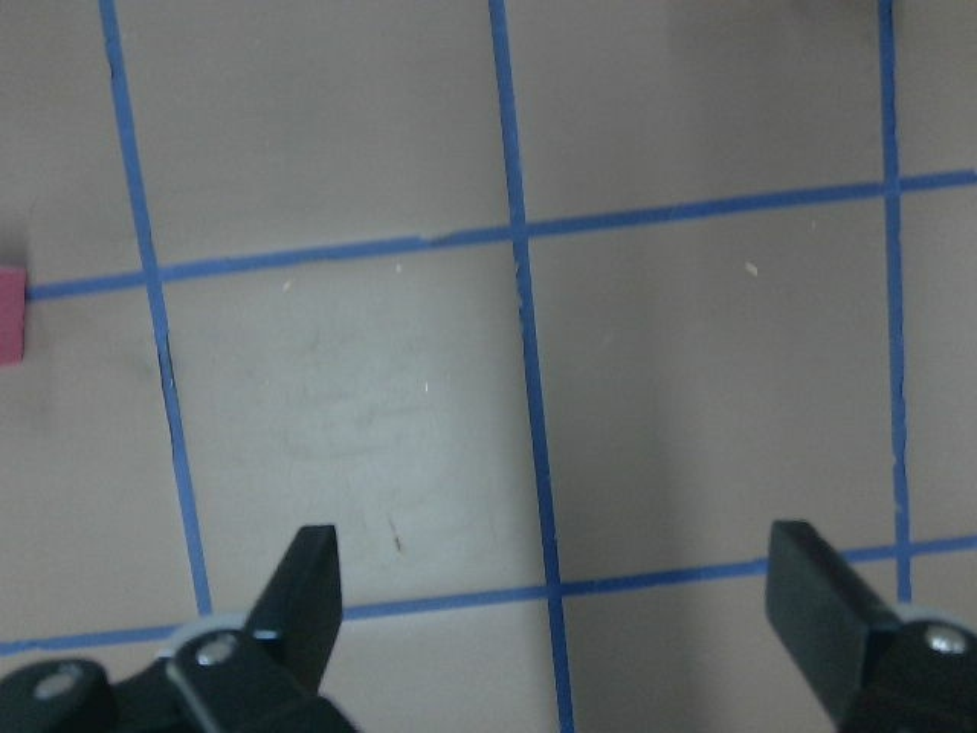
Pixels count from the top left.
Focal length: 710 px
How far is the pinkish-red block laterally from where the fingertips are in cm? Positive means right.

-32.9

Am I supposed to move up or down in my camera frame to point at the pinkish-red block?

up

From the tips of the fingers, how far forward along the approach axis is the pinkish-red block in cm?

29.8

